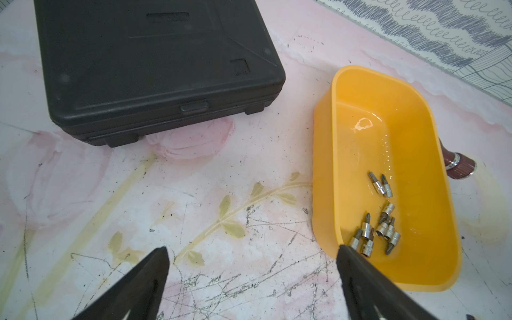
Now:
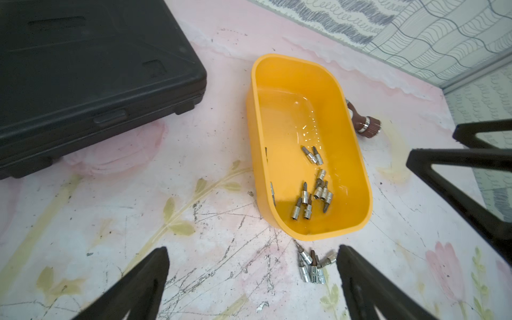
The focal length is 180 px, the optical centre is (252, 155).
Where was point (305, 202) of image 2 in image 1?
[365, 235]
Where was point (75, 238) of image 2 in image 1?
[143, 212]
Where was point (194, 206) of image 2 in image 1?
[247, 209]
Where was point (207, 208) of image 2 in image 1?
[259, 215]
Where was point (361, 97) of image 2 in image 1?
[447, 128]
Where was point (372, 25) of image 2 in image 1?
[475, 45]
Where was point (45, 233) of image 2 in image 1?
[121, 201]
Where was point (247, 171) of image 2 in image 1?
[305, 185]
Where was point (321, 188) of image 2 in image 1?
[386, 224]
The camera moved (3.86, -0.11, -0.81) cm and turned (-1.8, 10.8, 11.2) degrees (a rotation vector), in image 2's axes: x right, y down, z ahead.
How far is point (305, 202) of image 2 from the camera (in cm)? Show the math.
In image 1: (365, 235)
Lens distortion: small
With the camera's turn undone = (365, 235) rotated by (1.8, -10.8, -11.2) degrees = (332, 203)
Shift in x = 332 - 305 = 27 px
Pixels from centre = 332 - 252 = 80 px
Depth = (focal length * move right - pixels from centre * move ahead) / shift = (180 * 3.86 - 80 * (-0.81)) / 27 = (694.8 - (-64.8)) / 27 = 759.6 / 27 = 28.1 cm
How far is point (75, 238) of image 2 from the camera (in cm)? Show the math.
In image 1: (143, 212)
Lens distortion: small, but non-square pixels can throw off triangulation
Estimated depth ~ 18.1 cm
